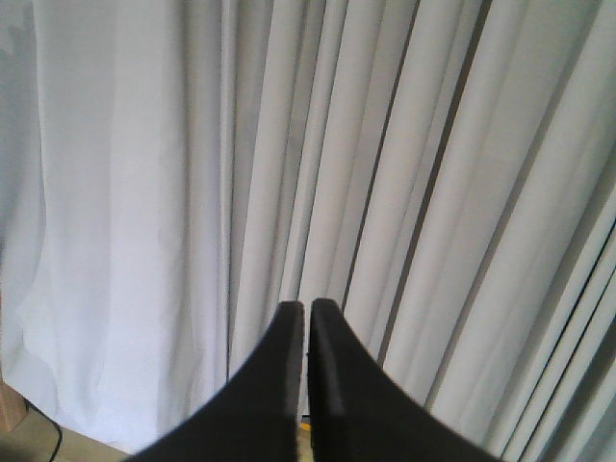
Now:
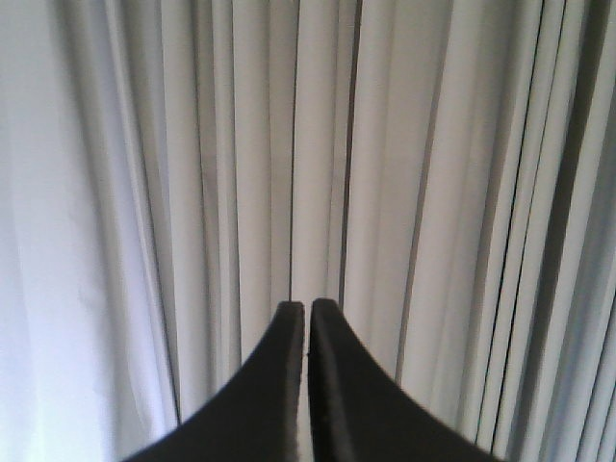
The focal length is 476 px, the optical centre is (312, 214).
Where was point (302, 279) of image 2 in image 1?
[367, 260]
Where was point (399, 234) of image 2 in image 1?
[476, 235]
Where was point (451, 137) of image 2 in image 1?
[559, 149]
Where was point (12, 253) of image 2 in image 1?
[104, 185]
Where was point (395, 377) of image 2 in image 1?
[438, 367]
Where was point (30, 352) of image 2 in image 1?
[109, 275]
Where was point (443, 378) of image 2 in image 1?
[486, 380]
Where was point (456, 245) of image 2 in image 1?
[534, 259]
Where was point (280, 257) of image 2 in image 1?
[349, 233]
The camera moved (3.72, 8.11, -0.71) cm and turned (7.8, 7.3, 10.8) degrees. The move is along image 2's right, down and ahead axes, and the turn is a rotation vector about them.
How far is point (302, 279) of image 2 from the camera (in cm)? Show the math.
Match in image 1: (367, 260)
Lens distortion: small
Without the rotation = (367, 260) rotated by (-7.8, -7.3, -10.8) degrees = (321, 320)
Shift in y = 320 - 279 = 41 px
Pixels from centre = 320 - 214 = 106 px
Depth = (focal length × move down - pixels from centre × move ahead) / shift = (476 × 8.11 - 106 × (-0.71)) / 41 = (3860.36 - (-75.26)) / 41 = 3935.62 / 41 = 96.0 cm
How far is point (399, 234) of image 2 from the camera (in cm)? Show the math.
Match in image 1: (476, 235)
Lens distortion: small
Without the rotation = (476, 235) rotated by (-7.8, -7.3, -10.8) degrees = (419, 274)
Shift in y = 274 - 234 = 40 px
Pixels from centre = 274 - 214 = 60 px
Depth = (focal length × move down - pixels from centre × move ahead) / shift = (476 × 8.11 - 60 × (-0.71)) / 40 = (3860.36 - (-42.6)) / 40 = 3902.96 / 40 = 97.6 cm
